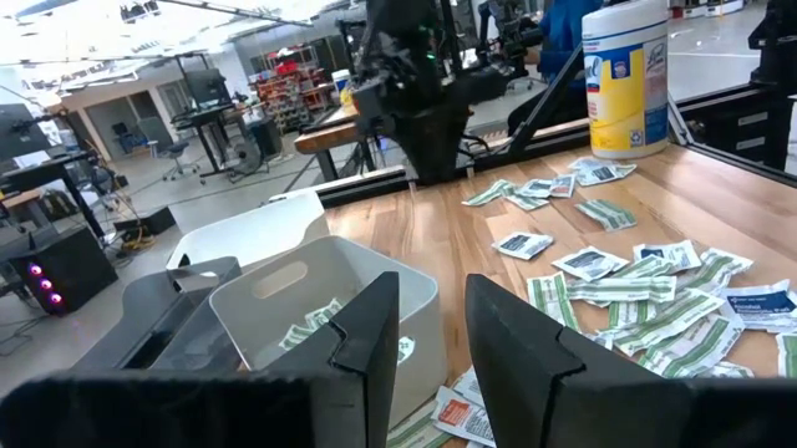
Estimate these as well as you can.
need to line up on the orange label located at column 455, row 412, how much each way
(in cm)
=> 2.5 cm right, then 15.1 cm down.
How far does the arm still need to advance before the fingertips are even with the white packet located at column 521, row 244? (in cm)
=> 31.4 cm.
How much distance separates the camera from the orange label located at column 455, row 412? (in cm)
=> 26.8 cm.
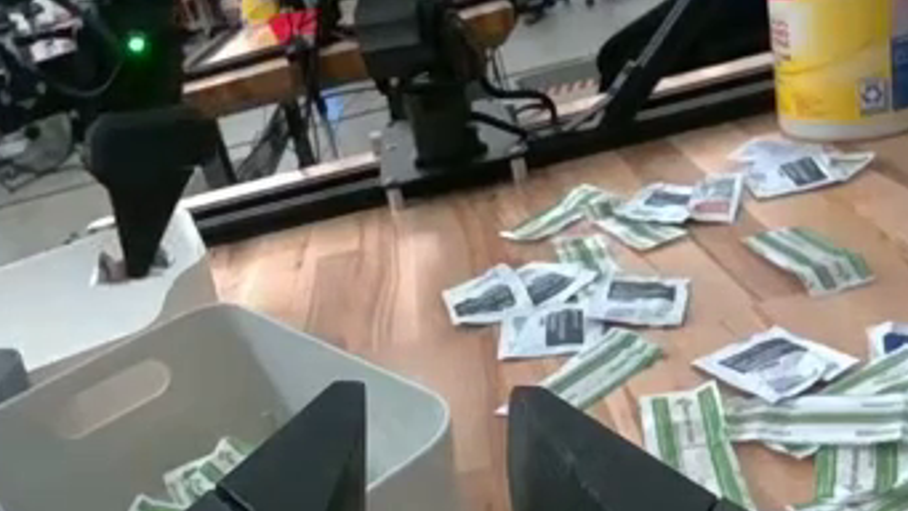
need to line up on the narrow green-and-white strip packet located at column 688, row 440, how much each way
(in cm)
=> 12.6 cm right, then 13.3 cm down.
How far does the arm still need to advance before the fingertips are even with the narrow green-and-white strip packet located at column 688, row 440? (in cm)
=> 23.3 cm.
